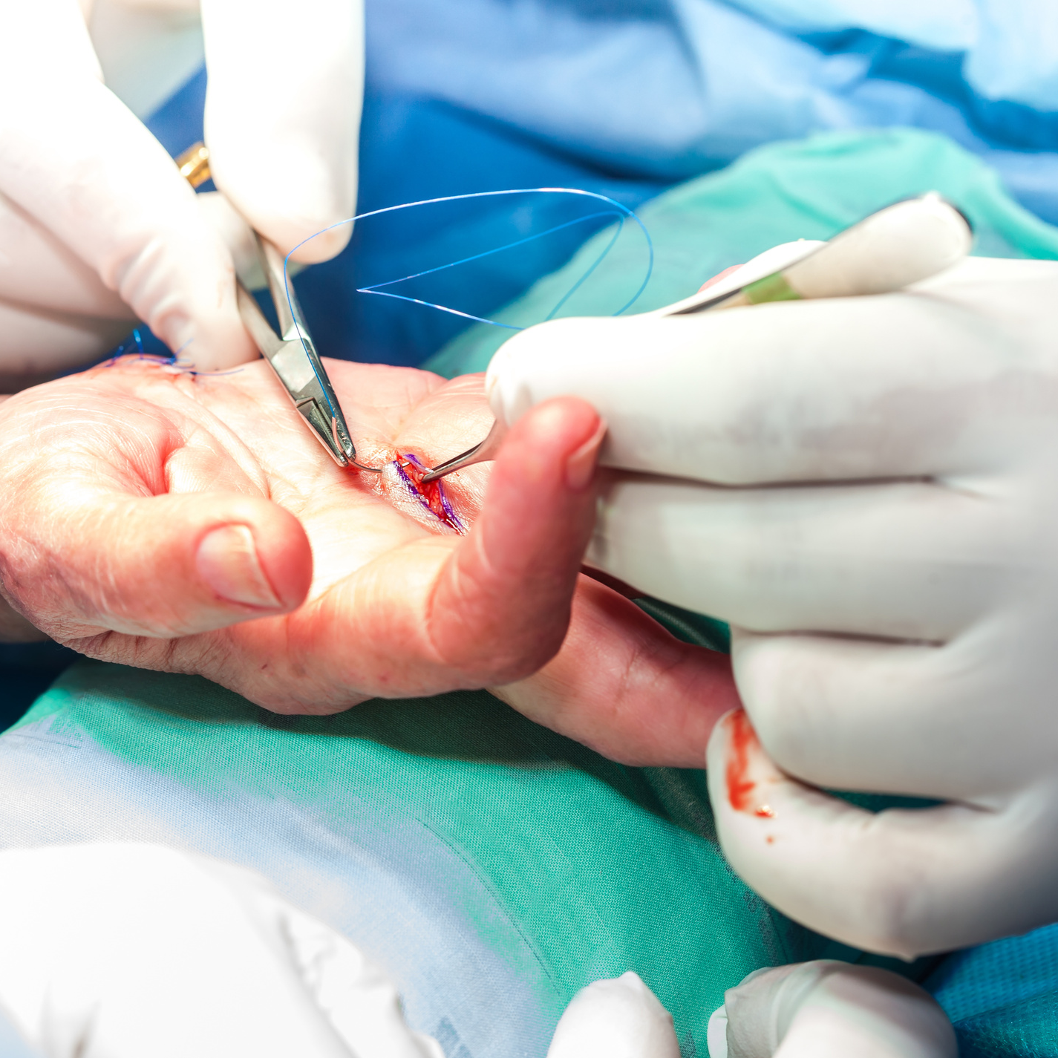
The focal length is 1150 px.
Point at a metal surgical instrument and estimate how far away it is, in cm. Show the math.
Pixel: (821, 273)
Endpoints: (421, 478), (964, 216)
Span in the image = √((964 - 421)² + (478 - 216)²) = 603 px
Real span ≈ 13.0 cm
Depth = focal length × real span / span in the image = 1150 × 13.0 / 603 = 24.8 cm
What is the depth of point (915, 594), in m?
0.247
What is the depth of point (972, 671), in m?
0.246
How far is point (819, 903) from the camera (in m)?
0.261
